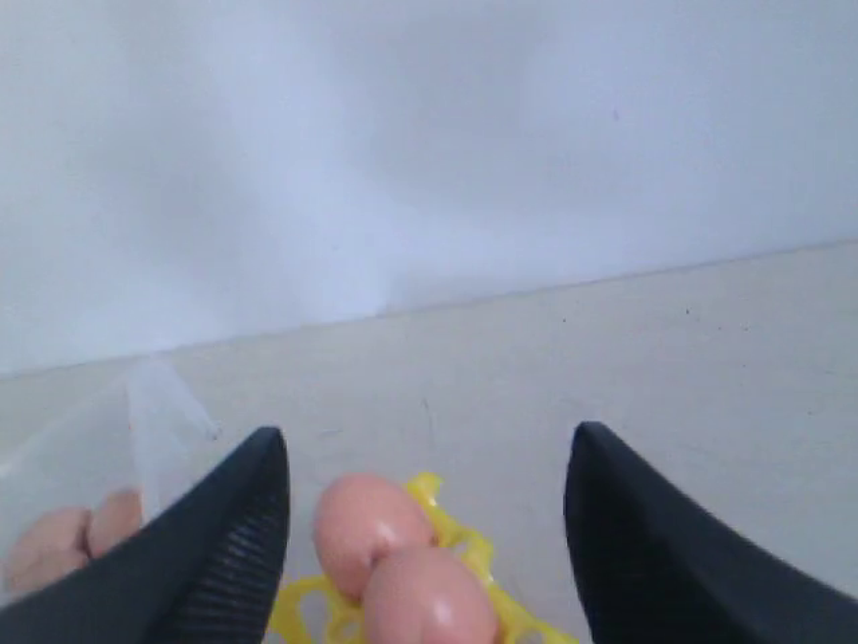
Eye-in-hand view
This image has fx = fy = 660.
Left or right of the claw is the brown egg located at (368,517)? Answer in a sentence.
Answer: The brown egg located at (368,517) lies to the gripper's left.
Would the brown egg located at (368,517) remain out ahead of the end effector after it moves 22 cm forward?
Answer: No.
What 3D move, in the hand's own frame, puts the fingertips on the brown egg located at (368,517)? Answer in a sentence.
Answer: It's 2.0 cm to the left, 9.1 cm down and 9.9 cm forward.
